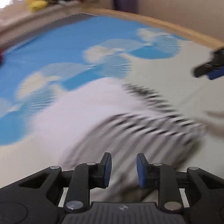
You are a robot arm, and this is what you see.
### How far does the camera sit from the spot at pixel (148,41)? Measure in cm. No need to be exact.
67 cm.

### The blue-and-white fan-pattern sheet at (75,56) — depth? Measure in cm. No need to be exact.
64 cm.

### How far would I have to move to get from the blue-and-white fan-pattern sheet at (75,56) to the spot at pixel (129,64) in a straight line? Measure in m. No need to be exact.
0.23 m.

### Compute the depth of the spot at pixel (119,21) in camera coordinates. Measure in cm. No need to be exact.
93 cm.

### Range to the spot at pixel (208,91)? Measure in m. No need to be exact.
0.42 m.

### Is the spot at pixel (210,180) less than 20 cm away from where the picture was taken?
Yes.

